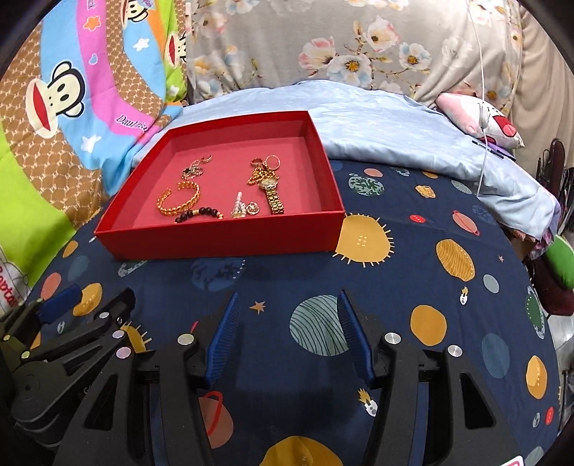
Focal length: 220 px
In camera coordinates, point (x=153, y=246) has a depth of 0.177 m.
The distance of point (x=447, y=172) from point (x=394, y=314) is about 0.337 m.
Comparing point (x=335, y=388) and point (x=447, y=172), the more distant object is point (x=447, y=172).
